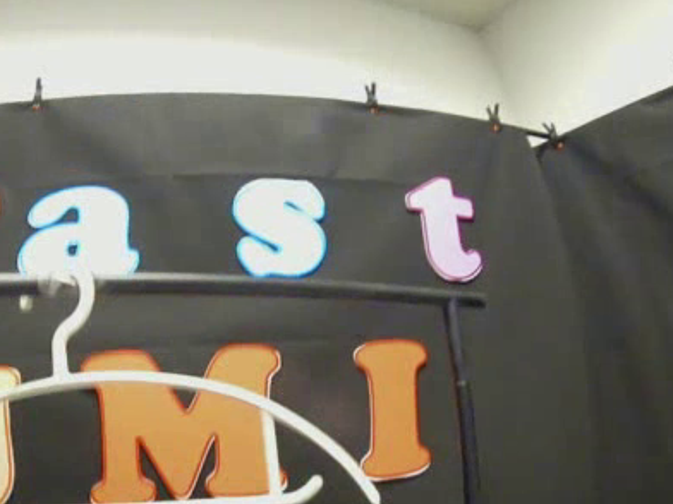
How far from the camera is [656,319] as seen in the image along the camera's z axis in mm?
1182

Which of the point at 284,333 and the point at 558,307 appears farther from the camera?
the point at 558,307

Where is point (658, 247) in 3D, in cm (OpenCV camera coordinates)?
(79.5, -7.5, 120.9)

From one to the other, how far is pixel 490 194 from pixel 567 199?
0.247 metres

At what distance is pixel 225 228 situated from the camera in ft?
3.677

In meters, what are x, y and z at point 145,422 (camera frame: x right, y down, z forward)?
(-0.353, 0.350, 0.920)

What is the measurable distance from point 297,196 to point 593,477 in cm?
106.4

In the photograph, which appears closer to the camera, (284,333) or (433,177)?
(284,333)

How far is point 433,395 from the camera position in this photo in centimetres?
115.6

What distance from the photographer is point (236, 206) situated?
45.02 inches

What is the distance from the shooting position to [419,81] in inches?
83.30

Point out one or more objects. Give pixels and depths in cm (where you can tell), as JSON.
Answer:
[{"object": "black horizontal rail", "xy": [229, 285], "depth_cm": 53.4}, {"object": "white plastic hanger", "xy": [134, 448]}]

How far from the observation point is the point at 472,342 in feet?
3.993

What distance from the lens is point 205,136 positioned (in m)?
1.194

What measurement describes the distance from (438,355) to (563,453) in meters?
0.434

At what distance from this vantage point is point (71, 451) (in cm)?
85.6

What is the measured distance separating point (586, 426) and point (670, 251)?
1.782ft

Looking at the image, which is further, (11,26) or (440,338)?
(11,26)
